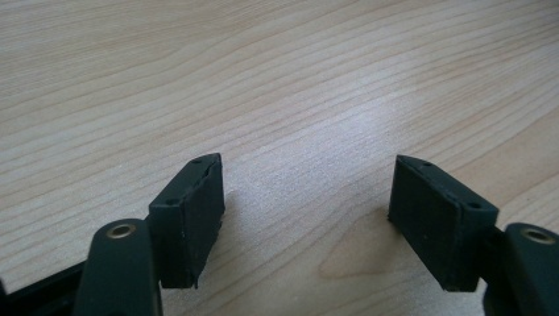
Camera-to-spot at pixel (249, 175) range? Approximately 0.114 m.
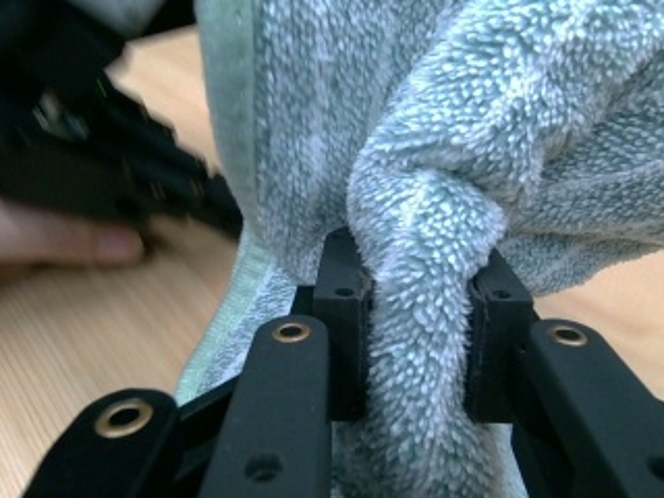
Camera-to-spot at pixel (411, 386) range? Approximately 0.077 m.
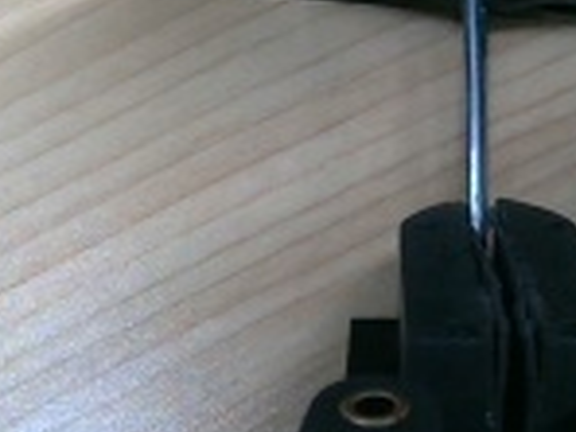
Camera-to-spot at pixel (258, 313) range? Approximately 0.118 m.
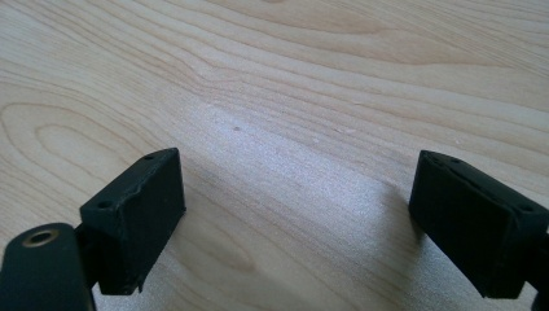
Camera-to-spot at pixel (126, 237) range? Approximately 0.061 m.
